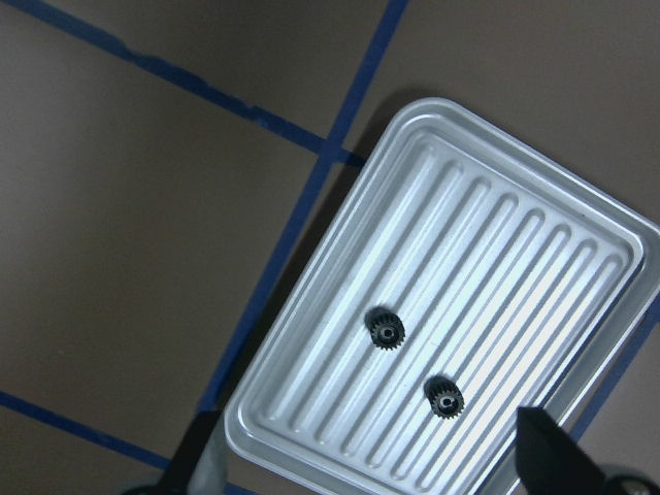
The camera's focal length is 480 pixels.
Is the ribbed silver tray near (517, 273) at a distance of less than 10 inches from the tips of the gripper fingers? Yes.
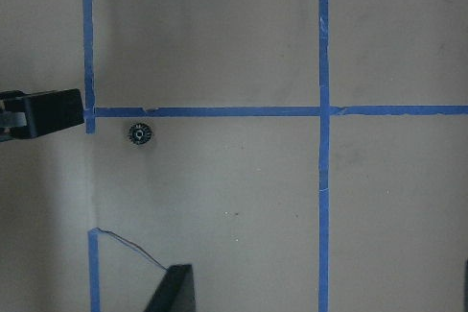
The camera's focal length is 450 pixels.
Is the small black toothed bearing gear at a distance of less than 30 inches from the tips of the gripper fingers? Yes.
